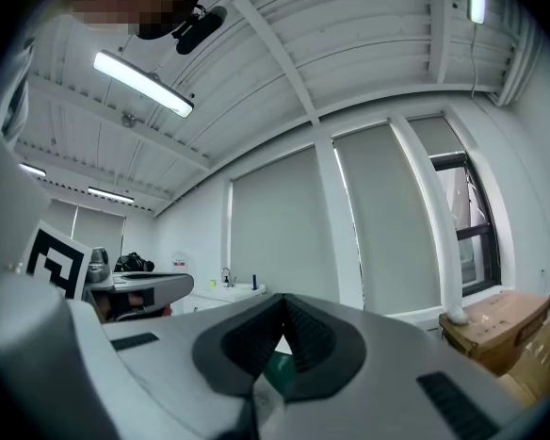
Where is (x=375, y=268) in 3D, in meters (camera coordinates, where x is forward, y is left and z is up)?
(1.120, -0.949, -0.464)

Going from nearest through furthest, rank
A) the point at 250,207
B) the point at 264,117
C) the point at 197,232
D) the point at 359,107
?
the point at 359,107 < the point at 264,117 < the point at 250,207 < the point at 197,232

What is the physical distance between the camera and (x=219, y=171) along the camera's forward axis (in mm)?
2543

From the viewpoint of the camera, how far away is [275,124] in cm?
171.3

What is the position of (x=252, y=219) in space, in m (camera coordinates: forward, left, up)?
(2.057, 0.324, 0.014)

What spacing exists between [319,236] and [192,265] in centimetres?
235.0

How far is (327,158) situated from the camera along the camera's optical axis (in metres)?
1.487

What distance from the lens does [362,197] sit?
4.338ft

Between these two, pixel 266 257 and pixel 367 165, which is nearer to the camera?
pixel 367 165

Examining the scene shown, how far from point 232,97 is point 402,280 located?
2670 mm

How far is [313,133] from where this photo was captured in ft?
5.260

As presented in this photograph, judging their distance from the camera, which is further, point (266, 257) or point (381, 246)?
point (266, 257)

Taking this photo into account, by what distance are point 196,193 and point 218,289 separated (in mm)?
2161

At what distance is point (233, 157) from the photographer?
7.071ft

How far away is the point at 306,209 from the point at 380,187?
0.849 metres

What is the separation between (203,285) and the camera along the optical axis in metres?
2.111

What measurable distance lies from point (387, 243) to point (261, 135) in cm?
201.9

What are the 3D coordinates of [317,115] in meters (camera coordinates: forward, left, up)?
(1.463, -0.509, 1.285)

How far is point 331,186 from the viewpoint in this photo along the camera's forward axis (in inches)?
54.93

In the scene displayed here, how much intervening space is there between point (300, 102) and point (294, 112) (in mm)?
159

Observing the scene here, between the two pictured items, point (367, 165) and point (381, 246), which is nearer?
point (381, 246)

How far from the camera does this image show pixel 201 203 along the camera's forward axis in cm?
267.5

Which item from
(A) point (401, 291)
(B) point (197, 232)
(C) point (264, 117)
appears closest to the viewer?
(A) point (401, 291)
